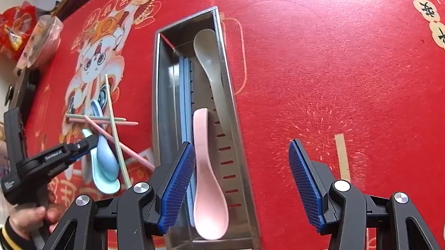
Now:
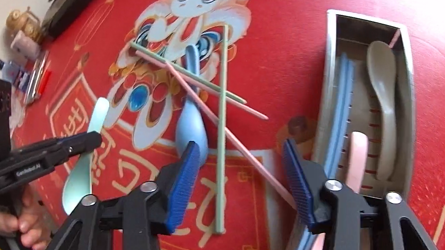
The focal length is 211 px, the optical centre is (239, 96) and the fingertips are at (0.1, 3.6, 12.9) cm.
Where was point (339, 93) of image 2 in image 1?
[180, 86]
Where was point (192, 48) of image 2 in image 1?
[94, 103]
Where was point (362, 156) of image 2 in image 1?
[204, 127]
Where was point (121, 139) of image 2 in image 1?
[78, 182]
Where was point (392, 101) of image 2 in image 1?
[219, 70]
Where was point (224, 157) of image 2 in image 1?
[124, 165]
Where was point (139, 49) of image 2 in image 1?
[70, 117]
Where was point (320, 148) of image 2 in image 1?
[169, 135]
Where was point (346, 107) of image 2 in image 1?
[187, 95]
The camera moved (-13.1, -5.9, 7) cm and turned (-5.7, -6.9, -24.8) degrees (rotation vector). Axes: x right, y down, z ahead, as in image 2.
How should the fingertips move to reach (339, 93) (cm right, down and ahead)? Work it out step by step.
In image 1: (180, 86)
Lens distortion: too large to triangulate
Depth ~ 20.0 cm
Right of the camera ~ 10.3 cm
Down from the camera ~ -0.3 cm
Offset = (right, down, depth) - fingertips = (10.3, -0.3, 20.0) - (0.1, 3.6, 12.9) = (10.2, -3.9, 7.1) cm
Would closing now pinch that exact spot? no
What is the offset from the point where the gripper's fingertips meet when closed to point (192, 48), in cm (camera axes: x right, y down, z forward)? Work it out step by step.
In image 1: (94, 103)
Lens distortion: too large to triangulate
Depth ~ 25.5 cm
Right of the camera ~ -5.9 cm
Down from the camera ~ -6.0 cm
Offset = (right, down, depth) - fingertips = (-5.9, -6.0, 25.5) - (0.1, 3.6, 12.9) = (-6.0, -9.6, 12.6) cm
Would closing now pinch that exact spot? no
